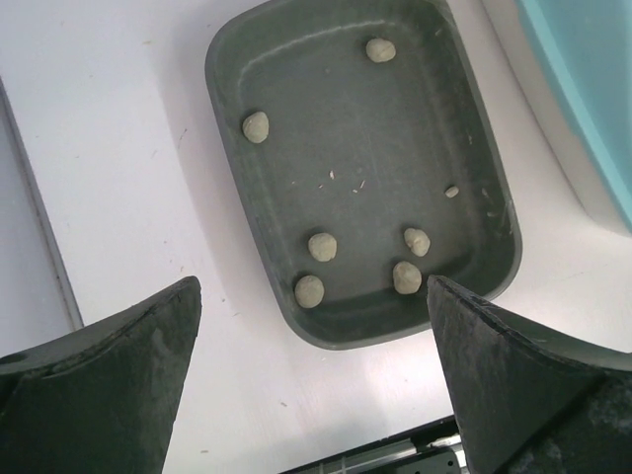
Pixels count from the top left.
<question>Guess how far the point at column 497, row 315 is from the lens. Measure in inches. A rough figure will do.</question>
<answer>Around 4 inches.</answer>
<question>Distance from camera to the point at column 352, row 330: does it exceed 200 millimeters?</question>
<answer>Yes.</answer>
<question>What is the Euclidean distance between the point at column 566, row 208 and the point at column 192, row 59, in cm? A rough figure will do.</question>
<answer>That's roughly 47 centimeters.</answer>
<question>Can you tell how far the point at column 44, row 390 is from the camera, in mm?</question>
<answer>Maybe 64 millimeters.</answer>
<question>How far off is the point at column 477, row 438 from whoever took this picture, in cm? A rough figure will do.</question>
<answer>Somewhere near 10 centimeters.</answer>
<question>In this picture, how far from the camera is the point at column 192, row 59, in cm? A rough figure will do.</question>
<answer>Depth: 43 centimeters.</answer>
